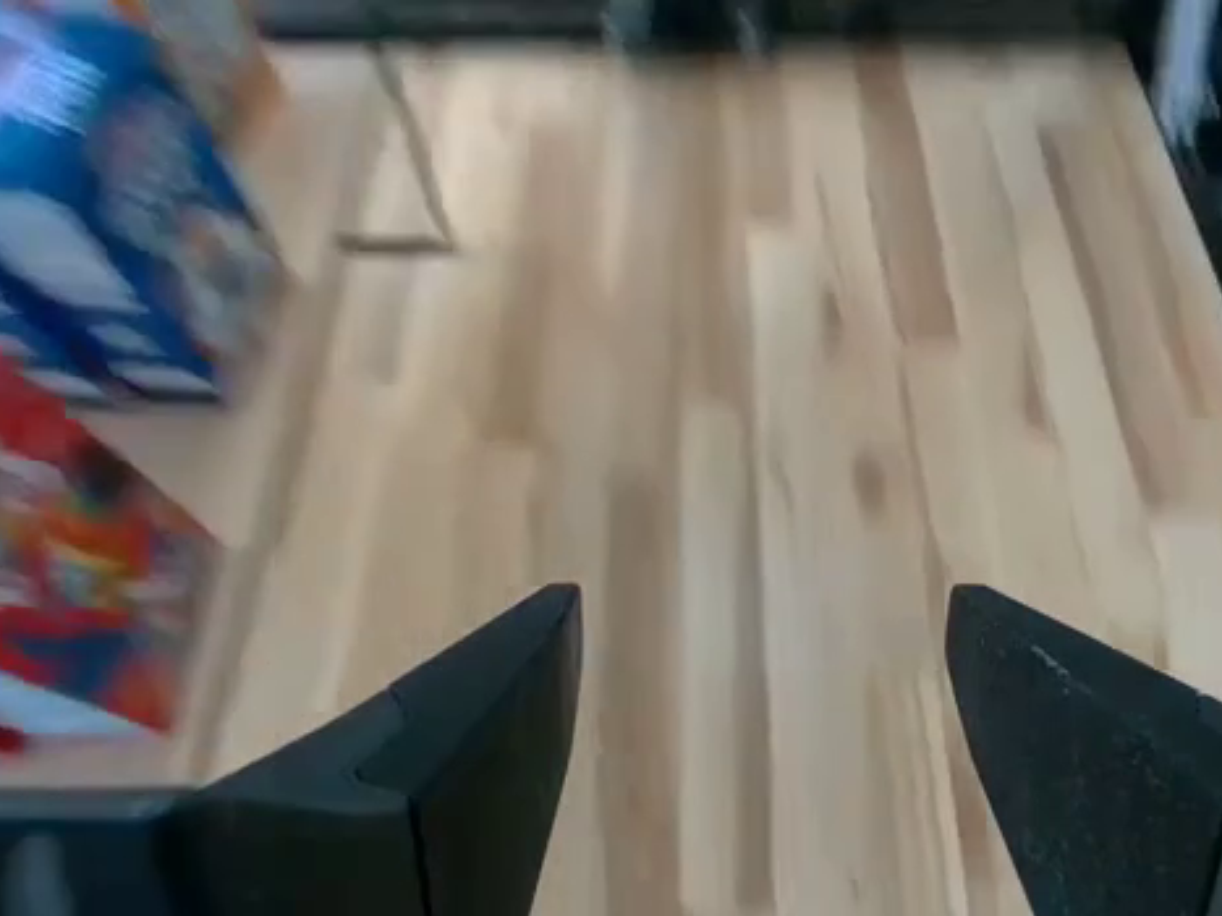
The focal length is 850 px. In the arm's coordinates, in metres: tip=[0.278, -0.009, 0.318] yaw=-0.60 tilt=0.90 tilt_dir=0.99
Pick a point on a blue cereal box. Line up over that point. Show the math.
Blue cereal box: pixel (74, 171)
Going straight down, the gripper lands at: (738, 895)
Offset right in the picture ~ -0.195 m
Offset up in the picture ~ 0.163 m
Picture right, in the arm's axes = (cos(yaw), sin(yaw)) = (cos(-0.60), sin(-0.60)) = (0.825, -0.565)
Picture up, in the arm's axes = (-sin(yaw), cos(yaw)) = (0.565, 0.825)
Move = offset right * picture right + offset up * picture up = -0.195 * (0.825, -0.565) + 0.163 * (0.565, 0.825) = (-0.069, 0.245) m
Goal = tip + move = (0.278, -0.009) + (-0.069, 0.245) = (0.209, 0.236) m
Length of the move = sqrt((-0.069)**2 + 0.245**2) = 0.255 m
Already lined up (within 0.02 m)? 0.255 >= 0.02, so no
